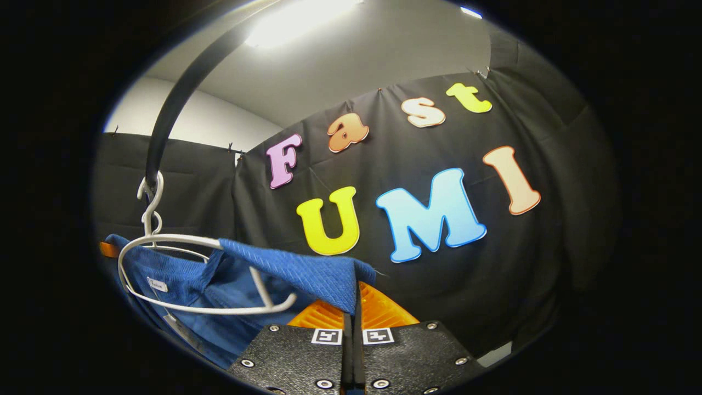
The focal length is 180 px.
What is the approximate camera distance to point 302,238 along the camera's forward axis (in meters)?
0.802

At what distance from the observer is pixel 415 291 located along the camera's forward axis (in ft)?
1.805

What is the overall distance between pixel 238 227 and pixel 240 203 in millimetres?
182

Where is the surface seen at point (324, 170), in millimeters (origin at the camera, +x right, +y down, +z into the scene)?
(-138, -173, 846)

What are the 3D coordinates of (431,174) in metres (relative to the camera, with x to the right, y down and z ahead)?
(0.298, -0.119, 0.613)

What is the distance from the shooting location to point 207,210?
34.73 inches

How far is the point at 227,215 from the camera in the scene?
3.198ft

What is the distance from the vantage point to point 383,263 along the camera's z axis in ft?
2.056

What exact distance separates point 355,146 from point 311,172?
273 millimetres

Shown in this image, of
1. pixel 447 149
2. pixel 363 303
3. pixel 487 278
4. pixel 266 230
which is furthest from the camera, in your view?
pixel 266 230

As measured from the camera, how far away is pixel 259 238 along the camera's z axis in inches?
35.00

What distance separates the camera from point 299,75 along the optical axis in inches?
63.45

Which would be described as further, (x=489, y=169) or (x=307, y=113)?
(x=307, y=113)

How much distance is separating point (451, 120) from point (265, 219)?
111.7cm

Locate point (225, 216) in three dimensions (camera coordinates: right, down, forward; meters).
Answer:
(-0.870, 0.116, 0.962)

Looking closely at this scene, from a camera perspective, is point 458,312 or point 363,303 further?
point 458,312

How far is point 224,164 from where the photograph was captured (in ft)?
3.535

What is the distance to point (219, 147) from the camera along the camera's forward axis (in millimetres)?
1076

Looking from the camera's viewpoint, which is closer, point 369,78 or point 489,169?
point 489,169

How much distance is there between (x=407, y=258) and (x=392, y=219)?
0.175m

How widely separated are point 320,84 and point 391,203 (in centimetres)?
220.9

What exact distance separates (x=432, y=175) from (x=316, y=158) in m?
0.583

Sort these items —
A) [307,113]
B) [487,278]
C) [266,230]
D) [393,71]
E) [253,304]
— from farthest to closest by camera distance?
1. [307,113]
2. [393,71]
3. [266,230]
4. [487,278]
5. [253,304]
